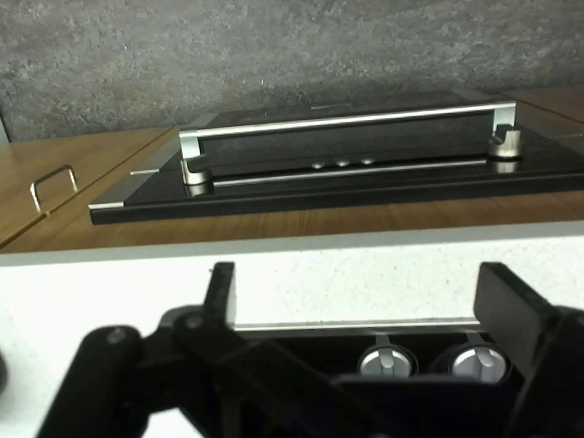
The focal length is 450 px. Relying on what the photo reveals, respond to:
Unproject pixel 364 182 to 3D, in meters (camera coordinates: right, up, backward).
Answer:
(0.081, 0.042, -0.511)

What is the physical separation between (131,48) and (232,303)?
1226 mm

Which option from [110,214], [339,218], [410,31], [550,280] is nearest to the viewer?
[550,280]

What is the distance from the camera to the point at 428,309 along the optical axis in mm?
372

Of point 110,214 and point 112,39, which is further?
point 112,39

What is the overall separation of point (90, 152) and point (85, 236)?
0.51 meters

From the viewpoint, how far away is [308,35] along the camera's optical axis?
1.15 metres

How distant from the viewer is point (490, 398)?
0.09 meters

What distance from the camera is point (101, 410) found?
8.3 cm

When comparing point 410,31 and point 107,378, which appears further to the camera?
point 410,31

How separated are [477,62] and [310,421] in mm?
1246

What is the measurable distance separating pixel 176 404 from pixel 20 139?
146.5cm

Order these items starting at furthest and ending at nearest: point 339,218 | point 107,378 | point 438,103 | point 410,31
1. point 410,31
2. point 438,103
3. point 339,218
4. point 107,378

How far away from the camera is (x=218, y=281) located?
0.14m

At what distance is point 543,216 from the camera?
0.42 metres

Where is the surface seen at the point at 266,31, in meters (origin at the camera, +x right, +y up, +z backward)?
(-0.068, 0.483, -1.148)

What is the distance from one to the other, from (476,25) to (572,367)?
1203mm

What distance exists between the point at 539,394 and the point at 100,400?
0.08 m

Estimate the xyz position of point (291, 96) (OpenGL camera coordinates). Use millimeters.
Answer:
(-4, 332, -1210)

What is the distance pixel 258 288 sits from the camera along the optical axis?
14.73 inches

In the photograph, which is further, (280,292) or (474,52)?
(474,52)

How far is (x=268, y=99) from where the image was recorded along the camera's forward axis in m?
1.22

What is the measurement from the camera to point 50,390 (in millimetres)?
431
